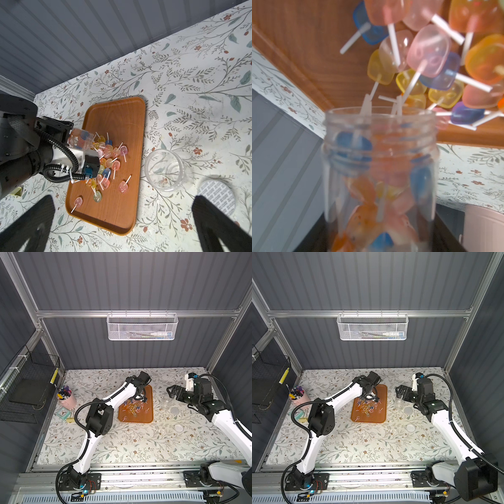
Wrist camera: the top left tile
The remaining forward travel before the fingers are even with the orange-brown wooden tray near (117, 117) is thirty-one centimetres.
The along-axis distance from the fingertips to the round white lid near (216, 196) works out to ten centimetres.
